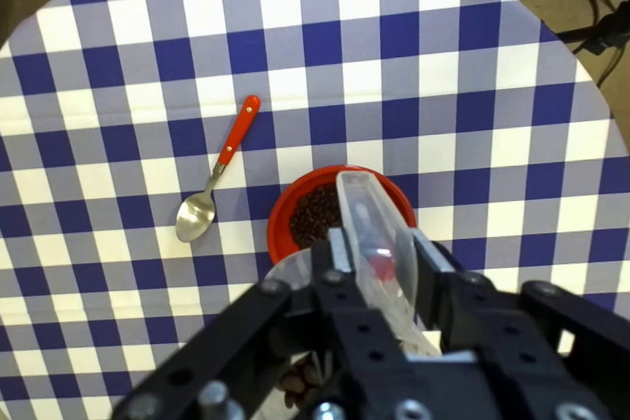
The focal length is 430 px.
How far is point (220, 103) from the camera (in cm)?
49.5
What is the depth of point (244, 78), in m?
0.485
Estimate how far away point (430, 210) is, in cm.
52.1
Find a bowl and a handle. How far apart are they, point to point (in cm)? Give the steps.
Bowl: pixel (280, 213), depth ≈ 48.7 cm
Handle: pixel (249, 109), depth ≈ 48.6 cm
Gap in the image plane ≈ 12.3 cm
Depth gap = 48.7 - 48.6 = 0.1 cm
Straight-line distance = √(gap in the image plane² + depth gap²) = √(12.3² + 0.1²) = 12.3 cm
